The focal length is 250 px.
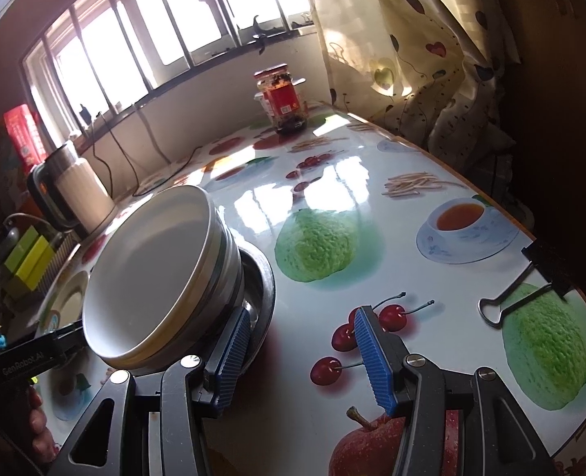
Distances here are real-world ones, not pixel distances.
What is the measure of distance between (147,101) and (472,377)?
0.819 metres

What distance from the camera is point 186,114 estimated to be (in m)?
0.604

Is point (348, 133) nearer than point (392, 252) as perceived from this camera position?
No

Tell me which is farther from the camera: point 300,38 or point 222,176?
point 300,38

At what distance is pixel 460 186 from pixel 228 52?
648 millimetres

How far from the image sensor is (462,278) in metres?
0.138

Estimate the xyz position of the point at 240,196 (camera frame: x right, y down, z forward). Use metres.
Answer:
(-0.069, -0.055, 0.320)

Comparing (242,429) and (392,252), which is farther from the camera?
(392,252)

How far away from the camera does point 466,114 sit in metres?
0.369

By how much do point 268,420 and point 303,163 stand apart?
0.297 metres

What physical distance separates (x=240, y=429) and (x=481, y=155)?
70.1 cm

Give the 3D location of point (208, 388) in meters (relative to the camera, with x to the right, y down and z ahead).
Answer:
(-0.028, 0.048, 0.067)

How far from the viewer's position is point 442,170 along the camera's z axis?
0.227 m

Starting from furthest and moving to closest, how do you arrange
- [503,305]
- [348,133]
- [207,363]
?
1. [348,133]
2. [503,305]
3. [207,363]

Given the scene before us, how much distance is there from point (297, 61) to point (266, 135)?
28.4 centimetres

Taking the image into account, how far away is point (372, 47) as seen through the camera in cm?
39.6

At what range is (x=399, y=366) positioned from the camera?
0.070m

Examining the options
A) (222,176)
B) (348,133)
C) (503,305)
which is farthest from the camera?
(222,176)

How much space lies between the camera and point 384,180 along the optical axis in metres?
0.242

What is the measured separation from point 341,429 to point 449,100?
23.27 inches

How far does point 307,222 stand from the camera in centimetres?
23.4

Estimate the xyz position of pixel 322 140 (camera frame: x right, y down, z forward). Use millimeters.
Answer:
(46, -154, 375)

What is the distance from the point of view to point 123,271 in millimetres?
143
